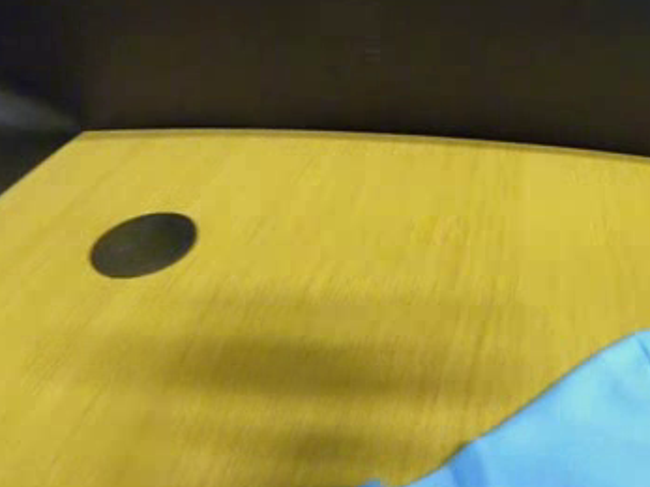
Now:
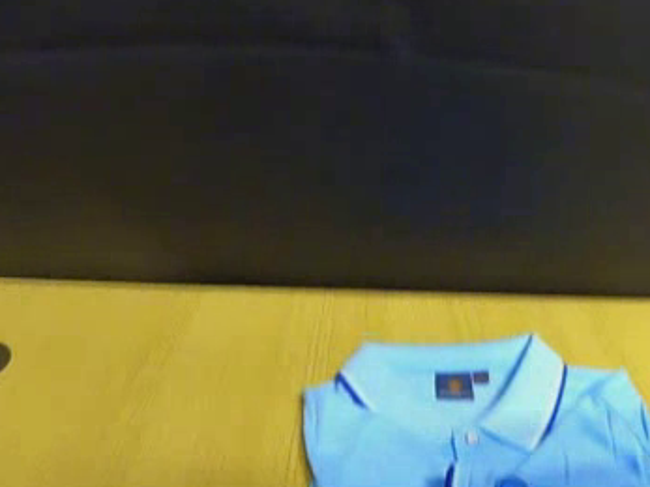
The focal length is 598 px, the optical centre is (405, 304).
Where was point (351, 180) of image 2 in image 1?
out of view
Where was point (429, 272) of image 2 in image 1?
out of view
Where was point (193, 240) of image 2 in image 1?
[559, 58]
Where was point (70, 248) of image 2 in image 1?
[319, 63]
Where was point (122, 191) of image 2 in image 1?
out of view
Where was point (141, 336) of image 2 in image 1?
[463, 210]
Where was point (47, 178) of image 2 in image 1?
out of view
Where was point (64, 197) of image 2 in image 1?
out of view
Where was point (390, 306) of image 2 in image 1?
out of view
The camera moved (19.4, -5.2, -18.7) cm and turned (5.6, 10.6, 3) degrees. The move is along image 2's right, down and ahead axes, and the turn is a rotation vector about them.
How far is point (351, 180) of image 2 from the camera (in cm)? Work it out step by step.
Same point in image 1: out of view, so can't triangulate
Depth ≈ 42.4 cm
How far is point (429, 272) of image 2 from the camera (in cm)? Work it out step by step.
Same point in image 1: out of view, so can't triangulate
Depth ≈ 50.8 cm
